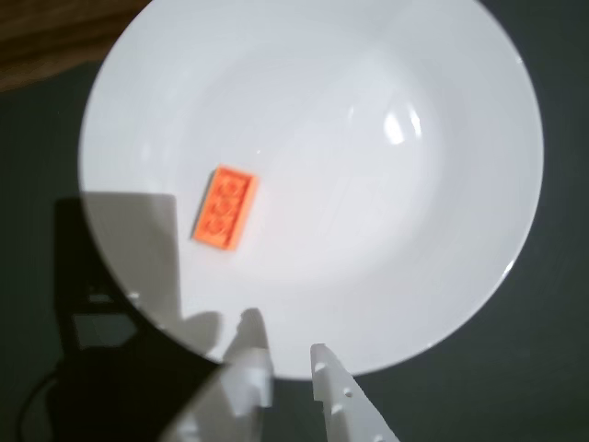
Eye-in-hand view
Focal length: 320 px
<question>What's the lego block's width?</question>
<answer>Approximately 18 mm</answer>
<question>Please estimate the real-world length of the lego block, taking its longest visible dimension.</question>
<answer>Approximately 32 mm</answer>
